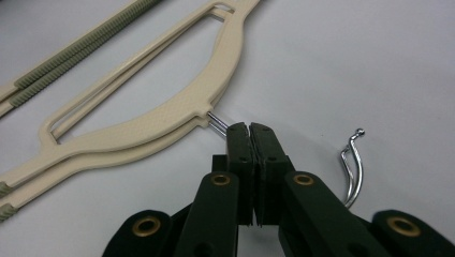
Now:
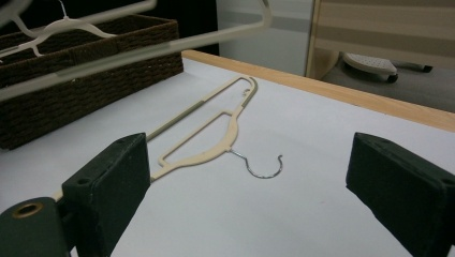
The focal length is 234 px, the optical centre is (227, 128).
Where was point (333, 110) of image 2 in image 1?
out of view
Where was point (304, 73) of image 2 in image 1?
out of view
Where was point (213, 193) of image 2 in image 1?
out of view
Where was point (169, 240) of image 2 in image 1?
out of view
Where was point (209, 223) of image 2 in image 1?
out of view
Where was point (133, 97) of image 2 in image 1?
out of view
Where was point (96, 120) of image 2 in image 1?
out of view
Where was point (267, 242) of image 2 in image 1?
out of view
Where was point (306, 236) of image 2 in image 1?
out of view
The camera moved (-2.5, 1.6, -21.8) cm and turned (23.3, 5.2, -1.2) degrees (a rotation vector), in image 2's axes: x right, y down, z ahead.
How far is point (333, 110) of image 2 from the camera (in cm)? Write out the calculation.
In image 1: out of view, so can't triangulate
Depth by eye ≈ 39.6 cm
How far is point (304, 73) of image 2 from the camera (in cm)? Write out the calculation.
In image 1: out of view, so can't triangulate
Depth by eye ≈ 155.5 cm
